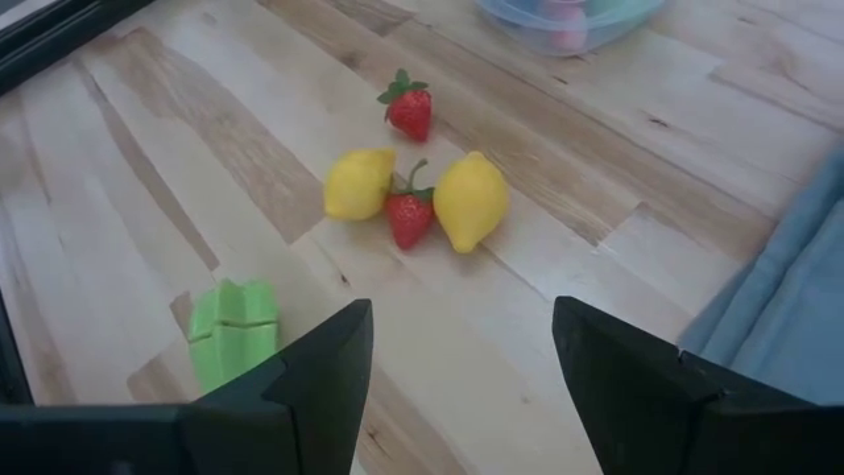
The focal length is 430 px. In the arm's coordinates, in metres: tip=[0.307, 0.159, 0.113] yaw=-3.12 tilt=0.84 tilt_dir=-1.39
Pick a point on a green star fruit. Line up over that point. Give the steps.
Green star fruit: pixel (235, 323)
Going straight down, the gripper lands at: (486, 389)
Error right in the picture: about -0.131 m
Error up in the picture: about 0.031 m
Picture right, in the arm's axes = (cos(yaw), sin(yaw)) = (cos(-3.12), sin(-3.12)) = (-1.000, -0.022)
Picture up, in the arm's axes = (-sin(yaw), cos(yaw)) = (0.022, -1.000)
Move = error right * picture right + error up * picture up = -0.131 * (-1.000, -0.022) + 0.031 * (0.022, -1.000) = (0.132, -0.028) m
Target = tip + move = (0.307, 0.159) + (0.132, -0.028) = (0.439, 0.131) m
Distance to move = sqrt(0.132^2 + (-0.028)^2) = 0.135 m
Lined up before moving (within 0.02 m)? 0.135 >= 0.02, so no
